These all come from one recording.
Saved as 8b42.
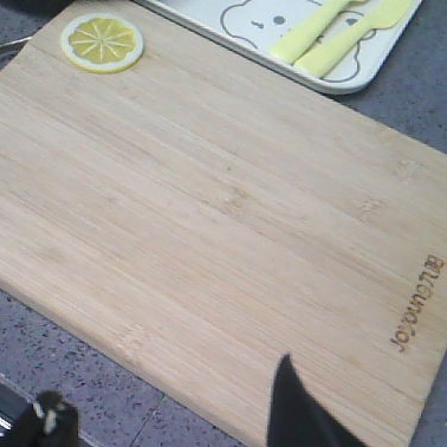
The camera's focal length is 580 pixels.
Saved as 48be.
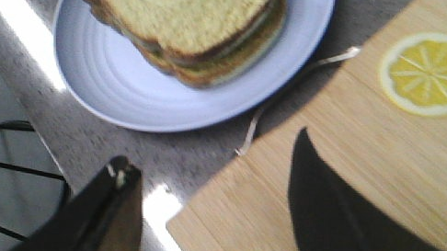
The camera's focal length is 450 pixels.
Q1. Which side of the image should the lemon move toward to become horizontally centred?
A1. left

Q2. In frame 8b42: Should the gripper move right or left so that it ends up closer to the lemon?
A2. left

